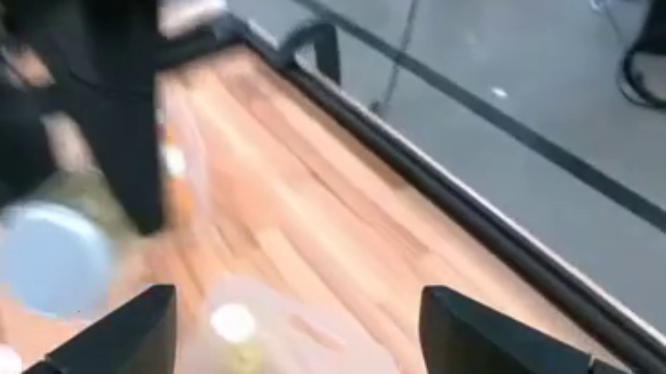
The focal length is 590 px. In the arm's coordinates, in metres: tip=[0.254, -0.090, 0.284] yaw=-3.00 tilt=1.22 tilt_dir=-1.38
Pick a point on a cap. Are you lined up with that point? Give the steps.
Cap: at (51, 262)
Spot straight below the gripper: below the image
Offset right in the image ≈ -0.063 m
Offset up in the image ≈ 0.033 m
Image right, in the arm's axes = (cos(yaw), sin(yaw)) = (cos(-3.00), sin(-3.00)) = (-0.990, -0.141)
Image up, in the arm's axes = (-sin(yaw), cos(yaw)) = (0.141, -0.990)
Move = offset right × image right + offset up × image up = -0.063 × (-0.990, -0.141) + 0.033 × (0.141, -0.990) = (0.067, -0.024) m
Goal = tip + move = (0.254, -0.090) + (0.067, -0.024) = (0.321, -0.114) m
Length of the move = √(0.067² + (-0.024)²) = 0.071 m
Lined up (within 0.02 m)? 0.071 ≥ 0.02, so no
